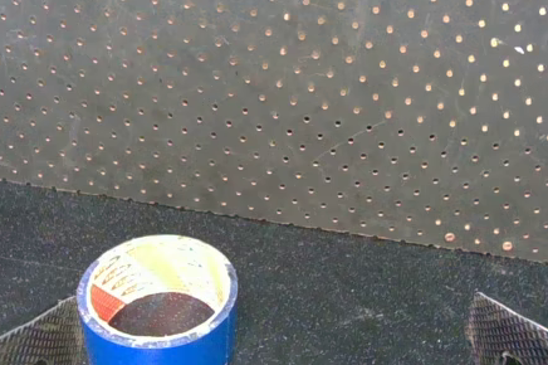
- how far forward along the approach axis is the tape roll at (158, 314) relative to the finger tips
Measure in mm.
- roughly 130 mm
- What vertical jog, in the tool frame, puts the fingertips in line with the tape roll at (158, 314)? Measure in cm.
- down: 14.5 cm
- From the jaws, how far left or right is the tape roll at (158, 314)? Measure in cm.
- left: 8.3 cm
